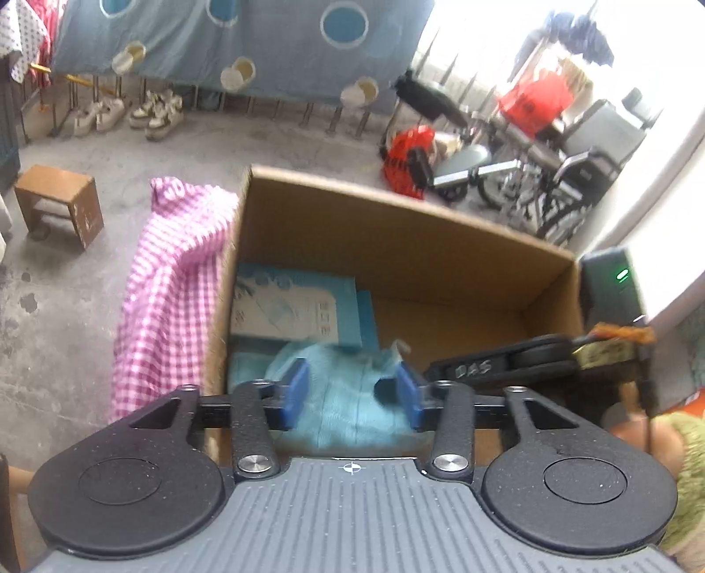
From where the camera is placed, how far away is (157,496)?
4.4 cm

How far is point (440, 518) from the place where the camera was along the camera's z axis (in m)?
0.045

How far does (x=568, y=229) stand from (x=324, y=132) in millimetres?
1209

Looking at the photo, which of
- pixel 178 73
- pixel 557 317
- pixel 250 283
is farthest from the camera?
pixel 178 73

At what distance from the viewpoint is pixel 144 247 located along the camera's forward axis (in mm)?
271

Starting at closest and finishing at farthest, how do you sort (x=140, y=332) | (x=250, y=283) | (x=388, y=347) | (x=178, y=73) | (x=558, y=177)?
(x=140, y=332)
(x=250, y=283)
(x=388, y=347)
(x=558, y=177)
(x=178, y=73)

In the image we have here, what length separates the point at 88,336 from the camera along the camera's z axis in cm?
58.0

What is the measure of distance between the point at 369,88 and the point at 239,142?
0.645m

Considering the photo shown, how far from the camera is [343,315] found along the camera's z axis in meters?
0.275

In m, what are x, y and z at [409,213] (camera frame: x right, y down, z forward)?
(0.042, -0.062, 0.254)

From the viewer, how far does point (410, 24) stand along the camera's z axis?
42.18 inches

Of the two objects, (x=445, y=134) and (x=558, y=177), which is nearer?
(x=558, y=177)

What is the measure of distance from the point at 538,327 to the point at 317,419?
12.07 inches

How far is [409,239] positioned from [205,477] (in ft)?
0.816

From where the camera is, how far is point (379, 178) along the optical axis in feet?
4.616

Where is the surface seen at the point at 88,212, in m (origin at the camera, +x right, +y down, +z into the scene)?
(-0.730, -0.216, 0.661)

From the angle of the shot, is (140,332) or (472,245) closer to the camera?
(140,332)

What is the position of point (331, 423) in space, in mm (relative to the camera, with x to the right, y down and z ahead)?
(-16, 83, 196)

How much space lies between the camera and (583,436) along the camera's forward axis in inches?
2.40

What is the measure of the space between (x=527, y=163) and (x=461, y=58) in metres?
0.748

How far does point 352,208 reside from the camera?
245 millimetres

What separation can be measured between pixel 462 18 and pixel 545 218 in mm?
1015
